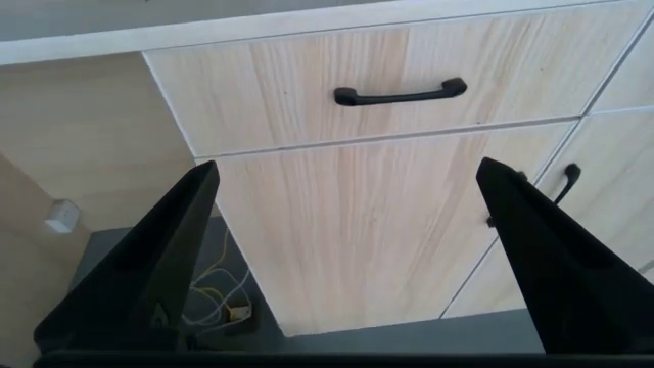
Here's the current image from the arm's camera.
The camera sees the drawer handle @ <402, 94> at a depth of 37.0 cm.
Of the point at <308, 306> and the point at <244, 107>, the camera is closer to the point at <244, 107>.
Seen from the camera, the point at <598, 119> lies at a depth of 42.4 cm.
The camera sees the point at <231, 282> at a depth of 112.2 cm.
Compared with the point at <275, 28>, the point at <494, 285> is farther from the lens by 52.9 cm.
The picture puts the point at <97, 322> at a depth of 6.0 cm.
